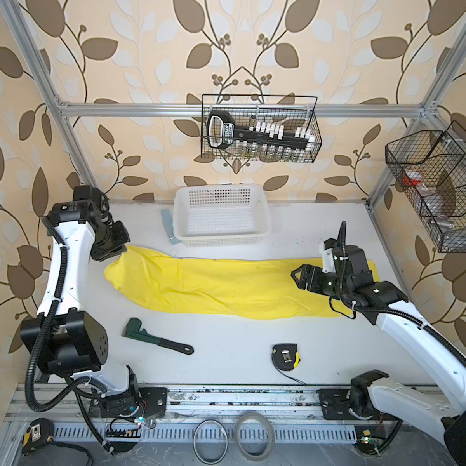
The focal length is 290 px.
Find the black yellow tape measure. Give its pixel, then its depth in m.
(286, 357), 0.804 m
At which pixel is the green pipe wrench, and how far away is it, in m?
(134, 329), 0.867 m
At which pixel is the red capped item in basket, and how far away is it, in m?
(412, 178), 0.826 m
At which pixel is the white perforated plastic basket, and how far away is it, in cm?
(202, 215), 119.0 cm
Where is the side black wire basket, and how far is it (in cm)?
(448, 179), 81.7 cm
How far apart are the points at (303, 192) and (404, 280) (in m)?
0.50
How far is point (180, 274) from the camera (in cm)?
99.0
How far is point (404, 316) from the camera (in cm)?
50.4
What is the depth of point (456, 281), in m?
0.84
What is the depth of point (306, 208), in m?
1.24
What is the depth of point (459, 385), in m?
0.42
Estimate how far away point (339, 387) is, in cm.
78.7
